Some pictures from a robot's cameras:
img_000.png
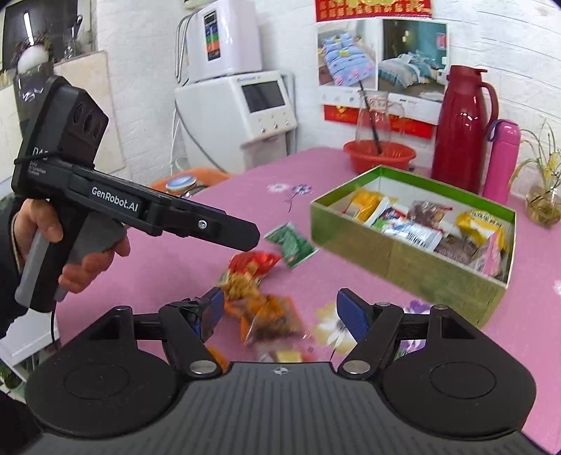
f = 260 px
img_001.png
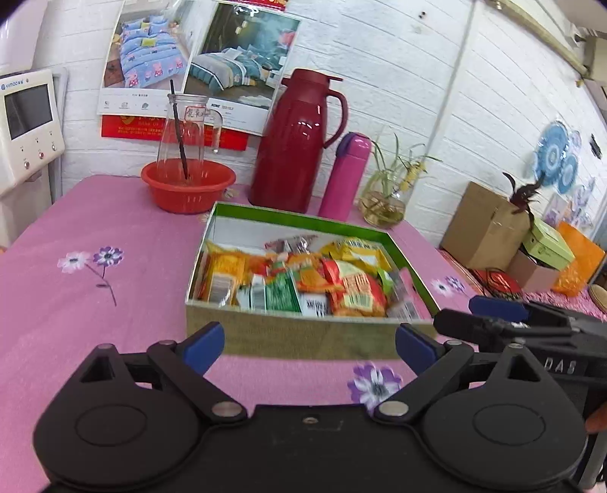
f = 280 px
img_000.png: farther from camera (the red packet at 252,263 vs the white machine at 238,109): the white machine
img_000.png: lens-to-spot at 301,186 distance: 576 millimeters
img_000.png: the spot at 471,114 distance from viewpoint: 409 millimeters
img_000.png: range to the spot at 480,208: 339 millimeters
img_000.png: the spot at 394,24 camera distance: 476 millimeters
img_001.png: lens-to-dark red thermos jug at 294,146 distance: 509 millimeters
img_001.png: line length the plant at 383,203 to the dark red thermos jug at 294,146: 251 millimeters
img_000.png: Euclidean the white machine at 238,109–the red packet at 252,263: 574 millimeters
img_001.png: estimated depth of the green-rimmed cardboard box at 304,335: 257 millimeters
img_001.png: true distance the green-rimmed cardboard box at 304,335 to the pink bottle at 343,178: 358 millimeters
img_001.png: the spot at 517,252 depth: 816 millimeters
